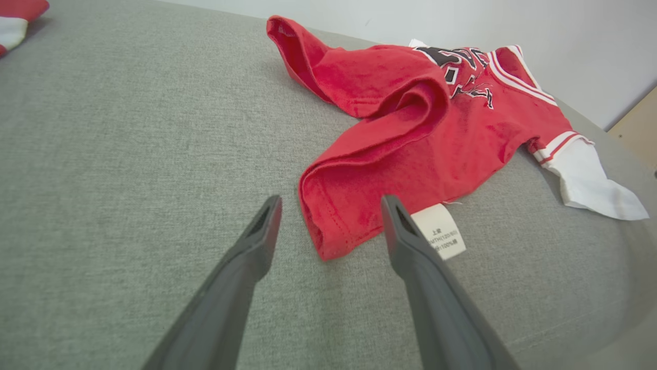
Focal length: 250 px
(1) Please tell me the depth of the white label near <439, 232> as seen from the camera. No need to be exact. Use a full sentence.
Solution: The distance between the camera and the white label near <439, 232> comes out to 154 mm.
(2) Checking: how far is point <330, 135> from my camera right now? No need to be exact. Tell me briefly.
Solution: Point <330, 135> has a depth from the camera of 173 mm.
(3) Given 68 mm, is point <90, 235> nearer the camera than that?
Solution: no
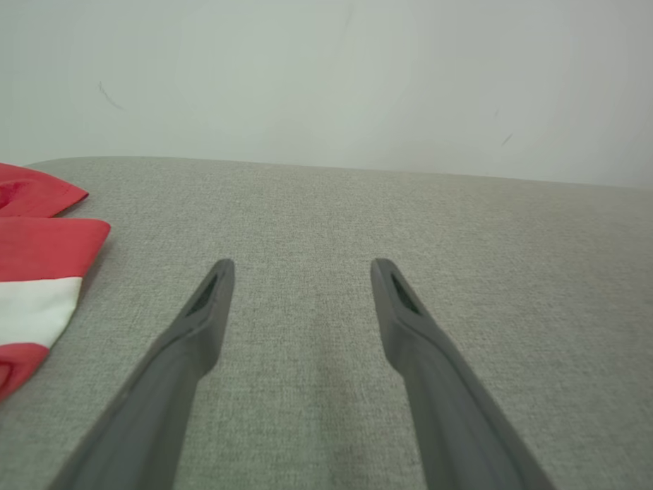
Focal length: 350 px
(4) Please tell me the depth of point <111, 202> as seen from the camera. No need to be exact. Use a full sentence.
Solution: The distance between the camera and point <111, 202> comes out to 224 mm.
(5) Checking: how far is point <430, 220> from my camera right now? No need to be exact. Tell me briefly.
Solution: Point <430, 220> has a depth from the camera of 239 mm.
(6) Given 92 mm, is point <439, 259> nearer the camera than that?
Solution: no
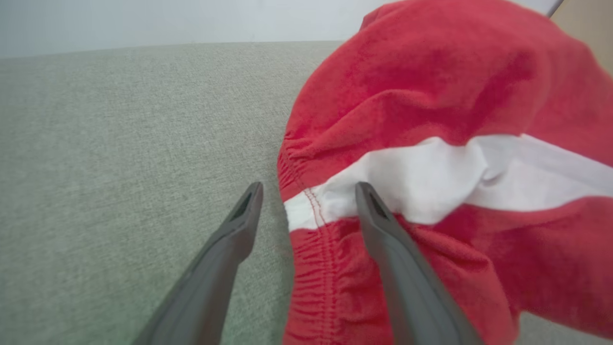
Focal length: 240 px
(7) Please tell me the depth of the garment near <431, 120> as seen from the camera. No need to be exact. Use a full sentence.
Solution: The distance between the camera and the garment near <431, 120> comes out to 86 mm.
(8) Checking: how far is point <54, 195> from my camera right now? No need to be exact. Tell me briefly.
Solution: Point <54, 195> has a depth from the camera of 103 mm.
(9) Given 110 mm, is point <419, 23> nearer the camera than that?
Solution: yes
